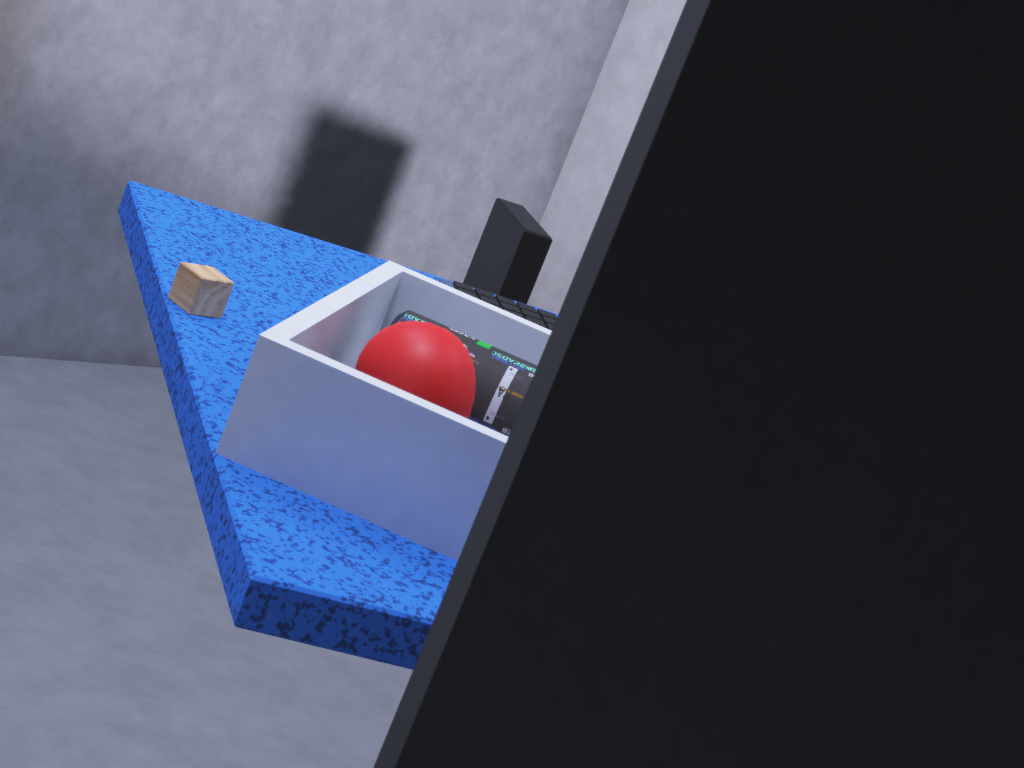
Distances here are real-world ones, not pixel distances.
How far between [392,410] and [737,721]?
16.81 inches

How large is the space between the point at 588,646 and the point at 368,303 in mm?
648

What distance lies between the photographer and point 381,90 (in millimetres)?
4319

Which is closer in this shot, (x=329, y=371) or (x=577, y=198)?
(x=329, y=371)

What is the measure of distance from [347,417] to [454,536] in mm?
90

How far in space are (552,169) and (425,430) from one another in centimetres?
361.0

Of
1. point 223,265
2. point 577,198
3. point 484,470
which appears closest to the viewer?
point 484,470

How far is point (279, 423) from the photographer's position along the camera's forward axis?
4.019ft

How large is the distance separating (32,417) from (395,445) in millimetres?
2633

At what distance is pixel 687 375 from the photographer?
0.771m

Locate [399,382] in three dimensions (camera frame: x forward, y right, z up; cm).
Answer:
(126.6, -6.6, 0.1)

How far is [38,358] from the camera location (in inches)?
158.66

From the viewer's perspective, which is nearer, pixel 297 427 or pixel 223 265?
pixel 297 427

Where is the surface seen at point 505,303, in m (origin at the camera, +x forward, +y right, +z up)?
(1.781, -0.005, 0.066)

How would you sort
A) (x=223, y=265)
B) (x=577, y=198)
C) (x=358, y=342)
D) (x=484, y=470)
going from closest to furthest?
(x=484, y=470) < (x=358, y=342) < (x=223, y=265) < (x=577, y=198)

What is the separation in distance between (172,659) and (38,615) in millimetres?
197

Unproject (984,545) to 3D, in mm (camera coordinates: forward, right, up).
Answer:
(828, 181, -62)

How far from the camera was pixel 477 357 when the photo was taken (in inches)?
53.64

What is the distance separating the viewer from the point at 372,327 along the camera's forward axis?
4.824 ft

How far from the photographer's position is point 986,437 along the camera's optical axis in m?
0.811

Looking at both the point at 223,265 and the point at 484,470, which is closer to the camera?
the point at 484,470

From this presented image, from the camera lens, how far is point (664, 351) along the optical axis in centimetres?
76.5

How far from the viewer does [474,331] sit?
1490mm
